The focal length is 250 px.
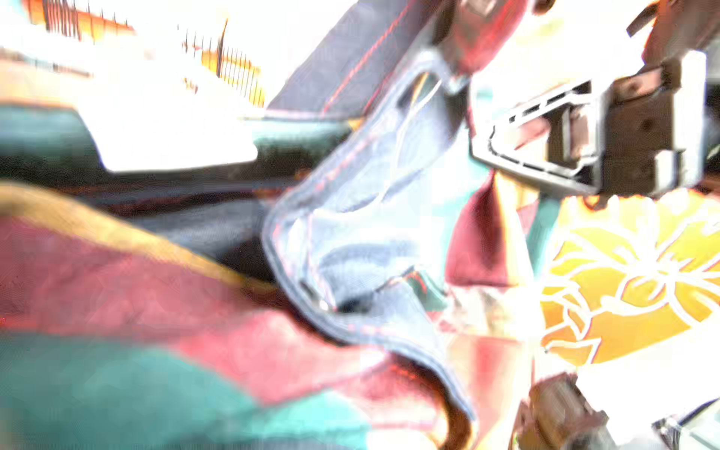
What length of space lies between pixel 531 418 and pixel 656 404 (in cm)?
13.4

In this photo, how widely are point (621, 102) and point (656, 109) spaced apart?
0.057ft

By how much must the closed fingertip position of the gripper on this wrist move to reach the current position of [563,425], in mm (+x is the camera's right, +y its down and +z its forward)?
(252, 196, 223)

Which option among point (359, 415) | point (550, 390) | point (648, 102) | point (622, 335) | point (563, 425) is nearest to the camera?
point (359, 415)

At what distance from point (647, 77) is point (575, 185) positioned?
59mm

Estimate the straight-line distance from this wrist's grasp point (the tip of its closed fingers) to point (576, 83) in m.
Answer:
0.17

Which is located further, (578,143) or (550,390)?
(550,390)

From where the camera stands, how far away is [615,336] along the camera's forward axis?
1.819 ft

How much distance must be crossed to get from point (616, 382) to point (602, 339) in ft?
1.08

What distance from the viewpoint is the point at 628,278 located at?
1.728 feet

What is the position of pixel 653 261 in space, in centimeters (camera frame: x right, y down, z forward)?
(57.9, 8.3, 50.4)

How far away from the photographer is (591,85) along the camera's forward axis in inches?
5.41

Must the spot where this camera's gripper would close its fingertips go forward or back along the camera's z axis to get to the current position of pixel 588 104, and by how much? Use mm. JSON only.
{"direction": "forward", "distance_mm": 44}

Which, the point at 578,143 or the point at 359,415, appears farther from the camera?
the point at 578,143

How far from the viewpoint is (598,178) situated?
143 millimetres

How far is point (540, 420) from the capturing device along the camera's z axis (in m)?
0.34

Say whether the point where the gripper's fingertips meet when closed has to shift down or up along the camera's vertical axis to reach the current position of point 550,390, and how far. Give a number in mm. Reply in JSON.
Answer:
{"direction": "down", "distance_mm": 174}

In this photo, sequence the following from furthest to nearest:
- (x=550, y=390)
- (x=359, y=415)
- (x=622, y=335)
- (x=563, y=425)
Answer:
(x=622, y=335)
(x=550, y=390)
(x=563, y=425)
(x=359, y=415)

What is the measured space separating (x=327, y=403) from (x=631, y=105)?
0.20 m

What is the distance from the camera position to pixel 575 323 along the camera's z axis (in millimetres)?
586

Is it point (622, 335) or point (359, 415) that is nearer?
point (359, 415)

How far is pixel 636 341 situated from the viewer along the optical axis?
539 millimetres

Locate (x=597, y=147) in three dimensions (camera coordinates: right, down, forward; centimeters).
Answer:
(13.1, -3.7, 14.2)

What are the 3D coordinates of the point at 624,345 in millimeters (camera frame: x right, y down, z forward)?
(567, 262, 548)

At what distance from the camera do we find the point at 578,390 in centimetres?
33.7

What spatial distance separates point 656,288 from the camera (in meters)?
0.51

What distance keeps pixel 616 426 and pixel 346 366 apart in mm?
441
